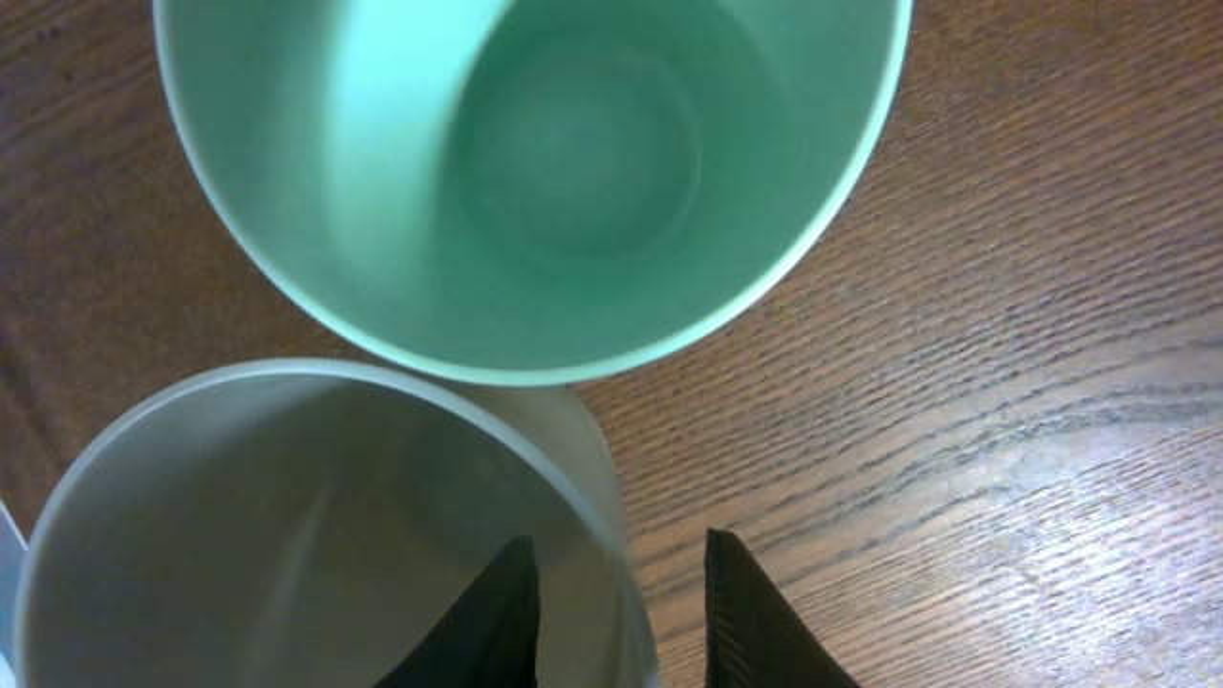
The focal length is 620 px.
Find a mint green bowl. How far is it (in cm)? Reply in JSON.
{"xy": [524, 180], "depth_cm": 14.6}
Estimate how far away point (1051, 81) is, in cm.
13.9
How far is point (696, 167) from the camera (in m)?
0.142
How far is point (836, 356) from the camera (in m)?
0.148
